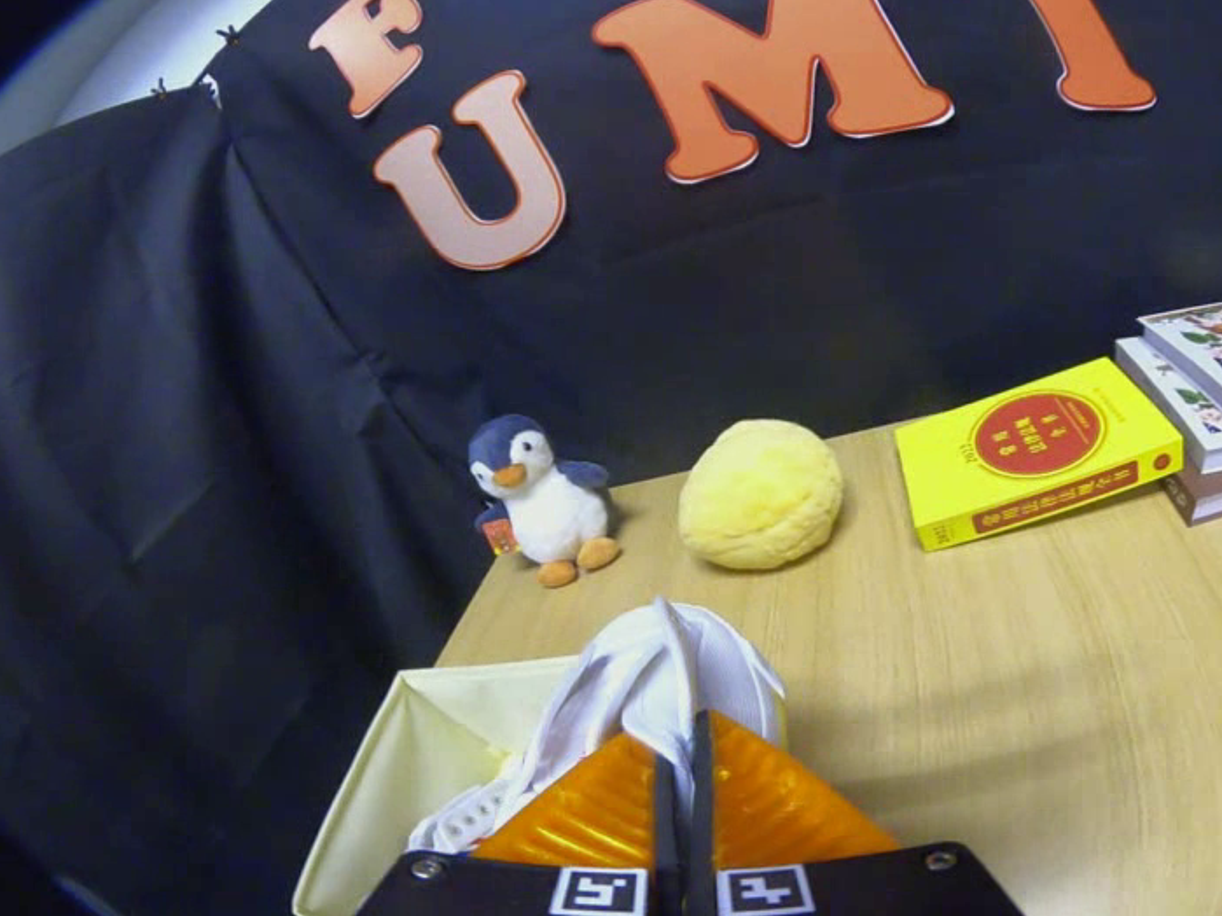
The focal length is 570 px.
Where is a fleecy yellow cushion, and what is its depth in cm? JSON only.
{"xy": [759, 499], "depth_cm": 50.4}
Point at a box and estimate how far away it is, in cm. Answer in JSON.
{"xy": [1039, 451], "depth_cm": 44.4}
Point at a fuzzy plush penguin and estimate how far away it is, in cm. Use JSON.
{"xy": [549, 490], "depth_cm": 64.7}
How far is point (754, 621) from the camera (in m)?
0.502
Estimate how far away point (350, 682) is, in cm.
87.3
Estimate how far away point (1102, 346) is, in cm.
57.2
